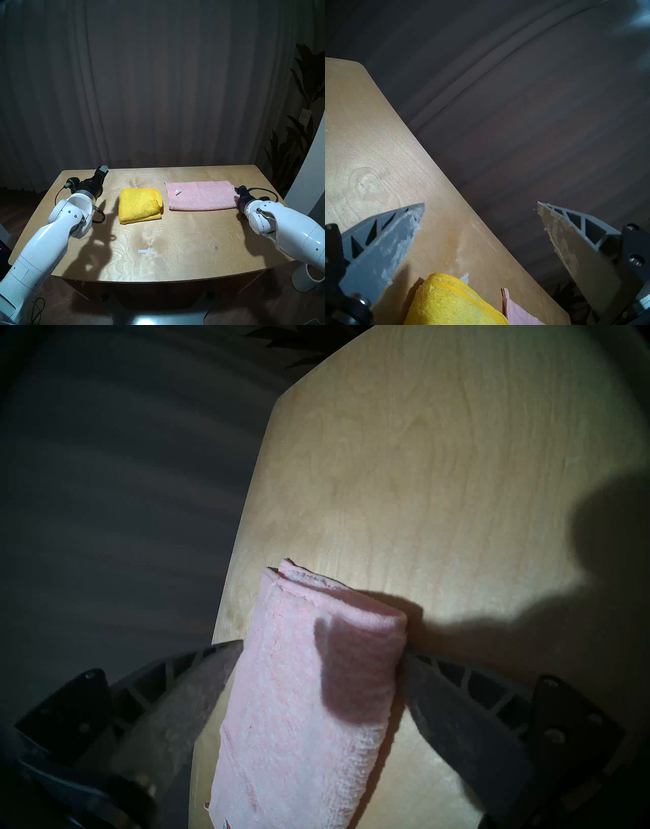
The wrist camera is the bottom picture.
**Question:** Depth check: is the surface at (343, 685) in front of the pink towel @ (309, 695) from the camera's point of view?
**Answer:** Yes.

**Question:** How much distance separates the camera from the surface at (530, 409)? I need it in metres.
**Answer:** About 0.081 metres.

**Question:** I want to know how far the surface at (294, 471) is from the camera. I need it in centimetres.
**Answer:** About 24.4 centimetres.

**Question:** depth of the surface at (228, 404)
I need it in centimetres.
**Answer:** About 72.8 centimetres.

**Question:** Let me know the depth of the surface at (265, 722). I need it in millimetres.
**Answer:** About 192 millimetres.

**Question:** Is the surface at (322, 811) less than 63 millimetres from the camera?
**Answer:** No.

